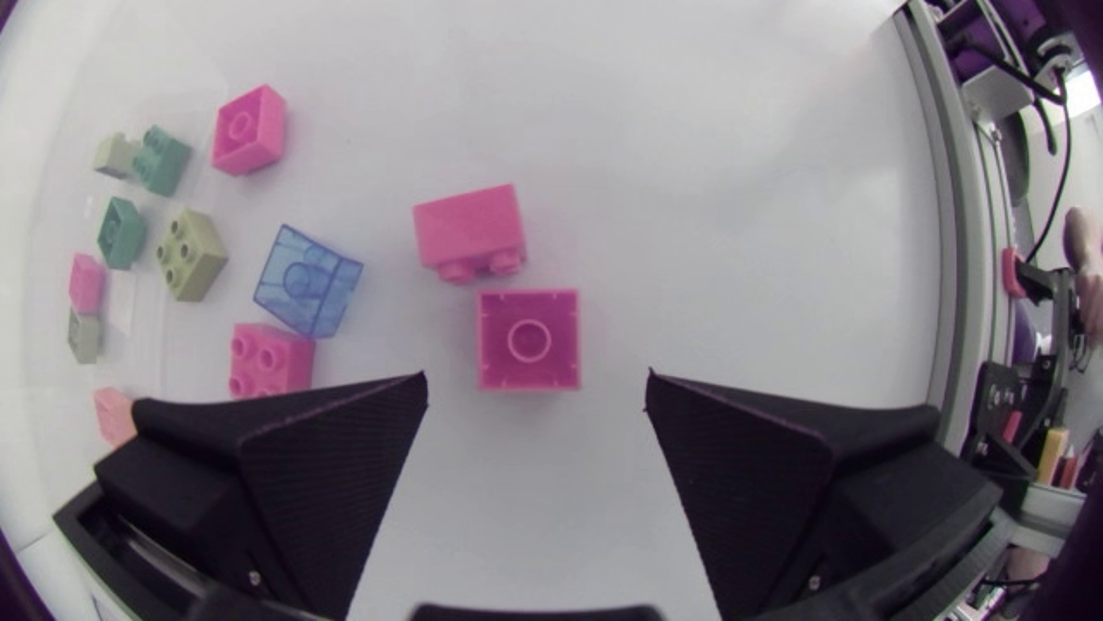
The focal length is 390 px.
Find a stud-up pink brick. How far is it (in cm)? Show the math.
Location: (529, 338)
Edges: (478, 338), (578, 338)
Span in the image = 578 - 478 = 100 px
Physical span ≈ 3.1 cm
Distance = focal length * physical span / span in the image = 390 * 3.1 / 100 = 12.1 cm
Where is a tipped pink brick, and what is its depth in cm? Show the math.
Location: (471, 230)
Edges: (417, 246), (521, 227)
Span in the image = sqrt((521 - 417)^2 + (246 - 227)^2) = 106 px
Physical span ≈ 3.1 cm
Distance = focal length * physical span / span in the image = 390 * 3.1 / 106 = 11.4 cm
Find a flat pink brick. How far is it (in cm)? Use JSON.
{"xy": [269, 359], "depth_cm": 12.1}
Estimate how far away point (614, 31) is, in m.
0.149
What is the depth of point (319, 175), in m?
0.145
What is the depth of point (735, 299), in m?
0.141
